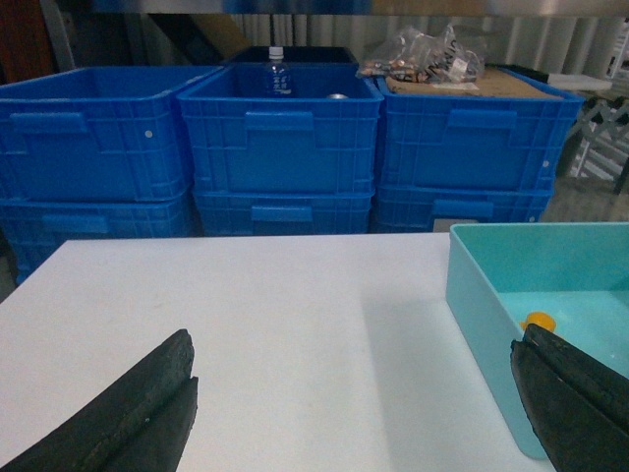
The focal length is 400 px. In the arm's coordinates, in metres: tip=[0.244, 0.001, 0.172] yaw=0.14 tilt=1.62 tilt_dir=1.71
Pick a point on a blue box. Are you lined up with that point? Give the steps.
Blue box: pixel (474, 285)
Where the gripper would land if lowered straight down: below the image
Error right in the image ≈ 0.146 m
Error up in the image ≈ 0.255 m
Image right, in the arm's axes = (cos(yaw), sin(yaw)) = (cos(0.14), sin(0.14)) = (0.990, 0.140)
Image up, in the arm's axes = (-sin(yaw), cos(yaw)) = (-0.140, 0.990)
Move = error right × image right + error up × image up = 0.146 × (0.990, 0.140) + 0.255 × (-0.140, 0.990) = (0.109, 0.273) m
Goal = tip + move = (0.244, 0.001) + (0.109, 0.273) = (0.353, 0.274) m
Length of the move = √(0.109² + 0.273²) = 0.294 m
Lined up (within 0.02 m)? 0.294 ≥ 0.02, so no
